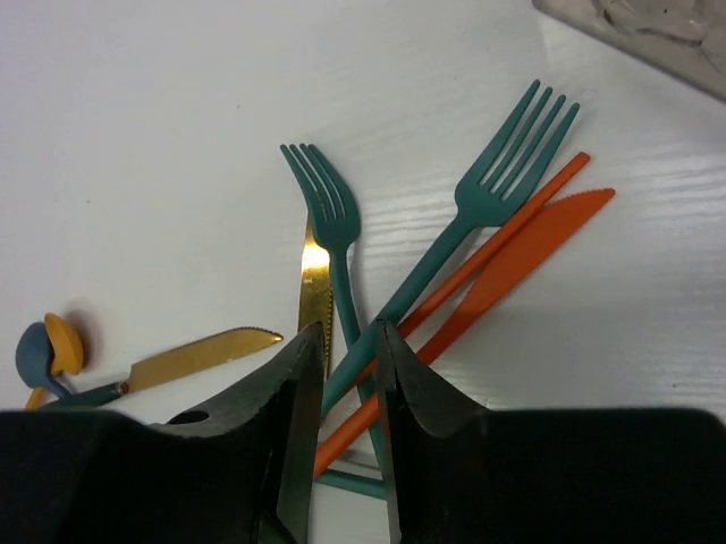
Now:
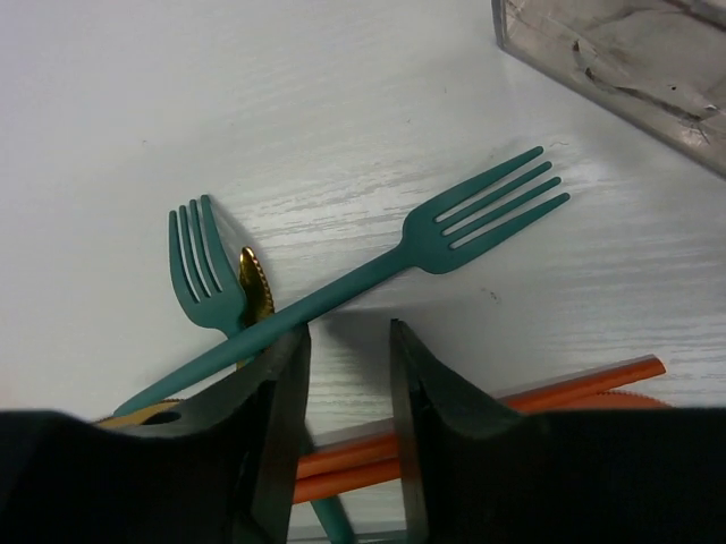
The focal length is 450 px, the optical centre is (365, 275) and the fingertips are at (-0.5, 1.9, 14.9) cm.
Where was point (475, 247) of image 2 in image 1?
[521, 193]
